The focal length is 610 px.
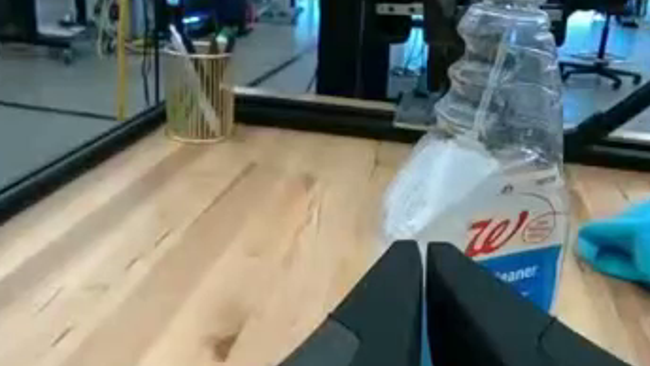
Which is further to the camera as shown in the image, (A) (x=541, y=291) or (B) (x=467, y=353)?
(A) (x=541, y=291)

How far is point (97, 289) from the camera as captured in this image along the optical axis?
1.425ft

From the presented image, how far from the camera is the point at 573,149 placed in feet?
2.398

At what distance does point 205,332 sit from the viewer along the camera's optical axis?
1.295 feet

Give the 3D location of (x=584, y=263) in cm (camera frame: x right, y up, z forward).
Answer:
(21.6, -6.7, 49.4)

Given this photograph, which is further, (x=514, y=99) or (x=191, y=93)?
(x=191, y=93)

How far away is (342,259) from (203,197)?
17.0cm

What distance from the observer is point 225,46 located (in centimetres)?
70.4

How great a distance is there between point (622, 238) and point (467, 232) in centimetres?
23.8

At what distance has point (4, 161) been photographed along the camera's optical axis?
8.494 ft

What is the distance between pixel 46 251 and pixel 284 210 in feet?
0.643

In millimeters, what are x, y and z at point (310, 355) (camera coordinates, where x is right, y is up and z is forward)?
(-1, -18, 66)

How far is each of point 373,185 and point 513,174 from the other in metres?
0.356

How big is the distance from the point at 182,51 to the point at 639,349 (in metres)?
0.541

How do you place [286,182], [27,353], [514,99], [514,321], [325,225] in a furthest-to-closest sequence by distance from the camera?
[286,182] > [325,225] > [27,353] > [514,99] > [514,321]

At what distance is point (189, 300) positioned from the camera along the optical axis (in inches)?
16.75

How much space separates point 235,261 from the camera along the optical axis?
47.6 cm

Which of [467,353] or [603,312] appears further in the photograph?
[603,312]

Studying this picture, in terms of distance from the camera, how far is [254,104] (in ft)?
2.725

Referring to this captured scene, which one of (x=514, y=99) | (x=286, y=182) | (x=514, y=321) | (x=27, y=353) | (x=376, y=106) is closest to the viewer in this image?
(x=514, y=321)

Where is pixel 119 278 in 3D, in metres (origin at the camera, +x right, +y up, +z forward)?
(-0.145, -0.068, 0.451)

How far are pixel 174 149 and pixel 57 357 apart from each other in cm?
35.9

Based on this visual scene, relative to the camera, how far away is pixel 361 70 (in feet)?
3.584
